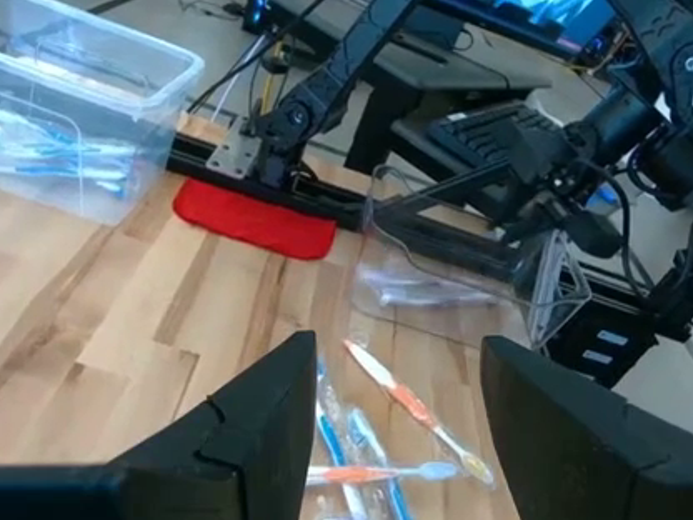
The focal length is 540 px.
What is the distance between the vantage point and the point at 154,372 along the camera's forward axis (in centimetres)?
43.7

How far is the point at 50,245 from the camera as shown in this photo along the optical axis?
0.51 metres

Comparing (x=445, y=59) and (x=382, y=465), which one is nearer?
(x=382, y=465)

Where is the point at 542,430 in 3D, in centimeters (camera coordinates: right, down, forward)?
(2.9, 2.5, 7.8)

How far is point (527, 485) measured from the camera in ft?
0.28

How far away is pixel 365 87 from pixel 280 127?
408mm

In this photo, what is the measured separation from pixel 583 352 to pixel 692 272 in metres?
0.18

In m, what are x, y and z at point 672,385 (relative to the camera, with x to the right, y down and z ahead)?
(1.405, 0.542, 2.295)

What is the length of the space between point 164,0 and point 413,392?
4.04 metres

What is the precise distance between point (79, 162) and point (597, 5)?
110.4 centimetres

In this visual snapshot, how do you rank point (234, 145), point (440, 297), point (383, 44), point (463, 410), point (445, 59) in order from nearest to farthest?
point (463, 410) → point (383, 44) → point (440, 297) → point (234, 145) → point (445, 59)

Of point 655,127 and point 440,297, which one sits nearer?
point 655,127

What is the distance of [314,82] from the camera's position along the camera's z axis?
1.995 ft

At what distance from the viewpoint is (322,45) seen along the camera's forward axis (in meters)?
0.95

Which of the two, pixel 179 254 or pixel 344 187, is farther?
pixel 344 187

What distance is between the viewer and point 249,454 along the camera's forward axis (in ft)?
0.20

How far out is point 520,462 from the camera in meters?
0.09

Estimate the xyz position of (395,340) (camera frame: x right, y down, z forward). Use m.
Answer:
(0.052, 0.085, 0.571)

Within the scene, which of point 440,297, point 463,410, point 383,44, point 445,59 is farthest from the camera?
point 445,59

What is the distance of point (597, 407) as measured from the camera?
0.239 ft

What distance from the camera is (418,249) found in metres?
0.73

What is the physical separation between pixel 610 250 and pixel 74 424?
508mm

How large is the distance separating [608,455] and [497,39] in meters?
1.36
